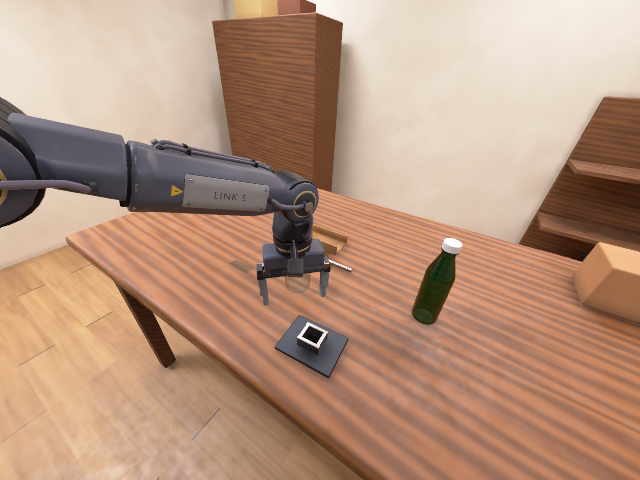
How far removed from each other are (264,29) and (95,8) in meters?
1.21

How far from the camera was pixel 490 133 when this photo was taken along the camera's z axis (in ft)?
6.17

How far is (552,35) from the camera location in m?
1.51

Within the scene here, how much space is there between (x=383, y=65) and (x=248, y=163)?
226.3 cm

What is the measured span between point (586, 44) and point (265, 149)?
93.62 inches

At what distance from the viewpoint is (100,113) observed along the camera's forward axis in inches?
79.71

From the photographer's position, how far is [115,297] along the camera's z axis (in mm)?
1657

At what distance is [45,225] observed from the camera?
77.27 inches

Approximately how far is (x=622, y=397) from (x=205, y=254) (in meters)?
1.02

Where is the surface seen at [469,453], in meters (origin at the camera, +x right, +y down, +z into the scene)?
(0.236, 0.337, 0.392)

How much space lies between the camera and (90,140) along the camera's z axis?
212mm

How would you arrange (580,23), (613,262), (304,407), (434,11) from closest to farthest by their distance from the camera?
1. (304,407)
2. (613,262)
3. (580,23)
4. (434,11)

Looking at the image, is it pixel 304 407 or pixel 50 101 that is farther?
pixel 50 101

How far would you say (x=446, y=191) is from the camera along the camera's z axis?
2.23 m

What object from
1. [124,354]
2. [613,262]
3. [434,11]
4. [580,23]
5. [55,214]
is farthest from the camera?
[55,214]

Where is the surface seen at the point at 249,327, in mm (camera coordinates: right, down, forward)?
(-162, 201, 570)

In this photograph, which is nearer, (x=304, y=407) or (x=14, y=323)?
(x=304, y=407)

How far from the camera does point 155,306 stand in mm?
615

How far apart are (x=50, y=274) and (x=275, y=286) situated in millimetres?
2166

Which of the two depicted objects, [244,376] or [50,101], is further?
[50,101]

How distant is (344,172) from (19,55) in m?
2.50

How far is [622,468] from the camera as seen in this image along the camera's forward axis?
384 millimetres

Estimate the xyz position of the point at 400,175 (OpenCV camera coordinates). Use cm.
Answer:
(77.1, -61.8, 238.1)
